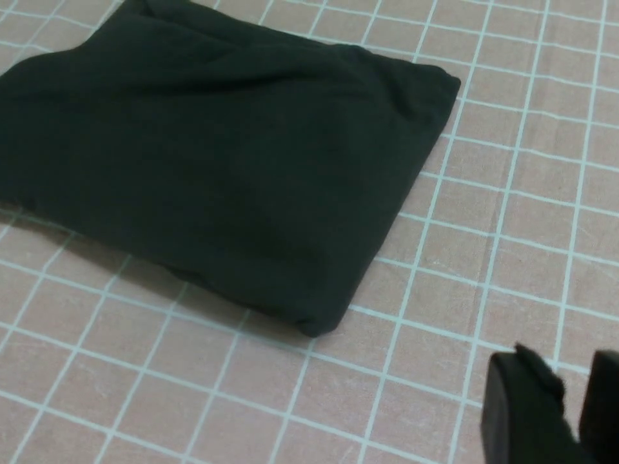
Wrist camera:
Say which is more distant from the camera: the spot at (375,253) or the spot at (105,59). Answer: spot at (105,59)
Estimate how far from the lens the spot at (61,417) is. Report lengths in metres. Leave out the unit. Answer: 0.346
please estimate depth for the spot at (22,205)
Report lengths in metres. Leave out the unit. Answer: 0.399
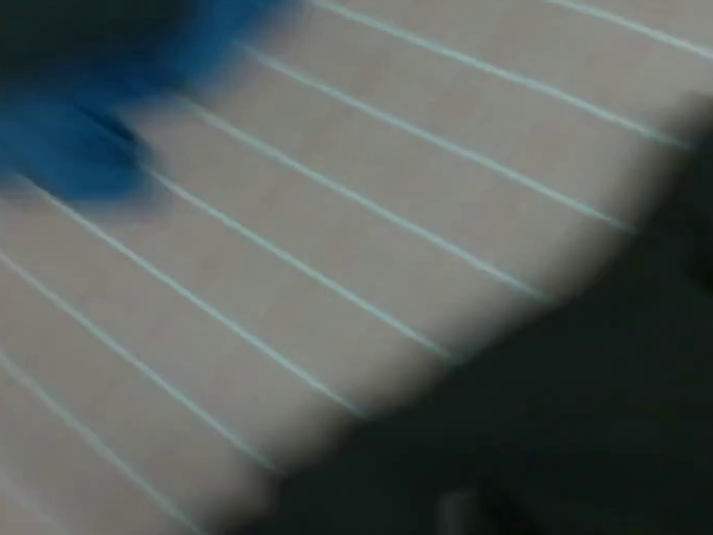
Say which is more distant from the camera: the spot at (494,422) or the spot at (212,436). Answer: spot at (212,436)
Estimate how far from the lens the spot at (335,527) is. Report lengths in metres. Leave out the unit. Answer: 0.337
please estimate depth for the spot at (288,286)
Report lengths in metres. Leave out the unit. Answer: 0.387
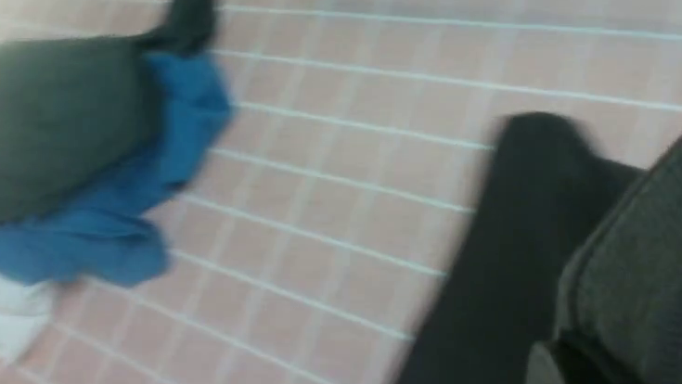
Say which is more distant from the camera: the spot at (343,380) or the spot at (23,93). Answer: spot at (23,93)
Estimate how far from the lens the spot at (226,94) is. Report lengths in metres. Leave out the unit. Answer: 0.592
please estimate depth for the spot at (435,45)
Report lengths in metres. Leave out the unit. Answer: 0.506
